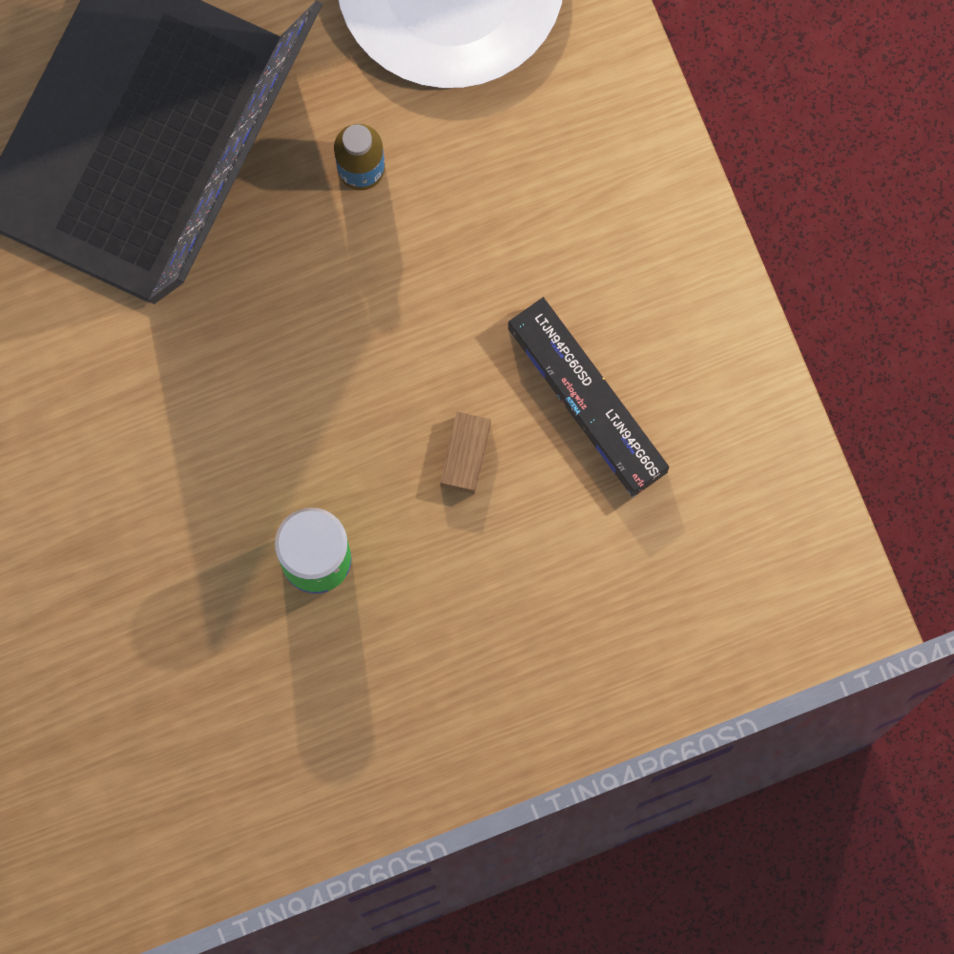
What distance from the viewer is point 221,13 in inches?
141.35

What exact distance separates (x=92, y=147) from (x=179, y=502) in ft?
1.302

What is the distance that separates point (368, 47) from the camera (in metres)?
3.573

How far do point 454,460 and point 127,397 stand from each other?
35.6 centimetres

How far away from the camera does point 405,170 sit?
3.571 m

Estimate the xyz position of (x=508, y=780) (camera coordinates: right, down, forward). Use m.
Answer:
(0.032, 0.316, 3.454)

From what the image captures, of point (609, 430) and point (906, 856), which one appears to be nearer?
point (609, 430)

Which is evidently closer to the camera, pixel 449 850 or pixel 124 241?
pixel 449 850

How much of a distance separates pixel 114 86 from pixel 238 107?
0.446 ft

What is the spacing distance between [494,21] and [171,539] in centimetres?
66.2

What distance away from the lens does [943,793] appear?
416.2 centimetres

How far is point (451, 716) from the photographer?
3466mm

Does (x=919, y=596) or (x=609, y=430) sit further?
(x=919, y=596)

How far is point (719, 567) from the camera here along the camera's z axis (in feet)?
11.461

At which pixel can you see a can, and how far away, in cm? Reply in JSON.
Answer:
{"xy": [313, 549], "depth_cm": 338.7}

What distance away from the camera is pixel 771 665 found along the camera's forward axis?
11.400 ft

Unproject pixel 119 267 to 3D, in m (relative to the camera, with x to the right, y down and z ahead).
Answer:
(-0.381, -0.223, 3.540)

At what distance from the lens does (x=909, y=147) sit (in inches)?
169.71

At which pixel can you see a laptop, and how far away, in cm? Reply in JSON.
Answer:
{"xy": [140, 136], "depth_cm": 356.6}
